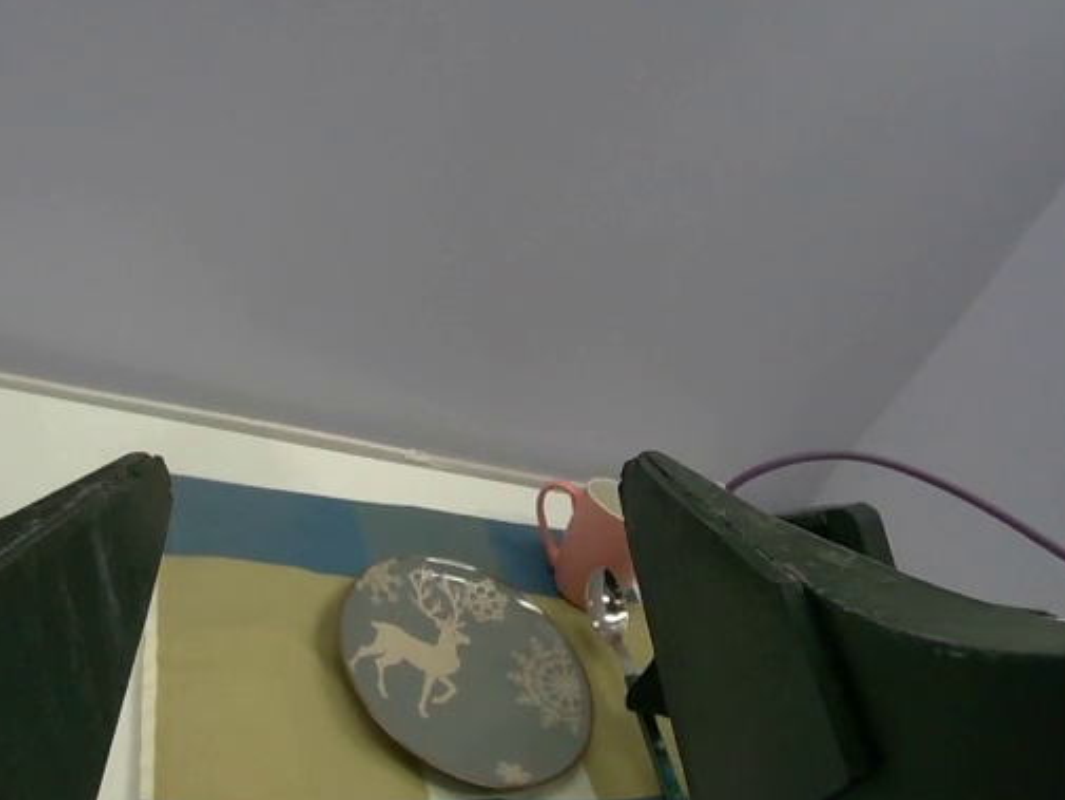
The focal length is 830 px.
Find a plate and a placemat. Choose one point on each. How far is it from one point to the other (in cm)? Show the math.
Plate: at (456, 663), depth ≈ 63.8 cm
Placemat: at (268, 769), depth ≈ 50.8 cm
Difference across the image ≈ 12.3 cm
Depth difference = 63.8 - 50.8 = 13.0 cm
Total distance = √(difference across the image² + depth difference²) = √(12.3² + 13.0²) = 17.9 cm
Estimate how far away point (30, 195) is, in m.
0.658
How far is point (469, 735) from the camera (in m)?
0.583
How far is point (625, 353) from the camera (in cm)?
87.7
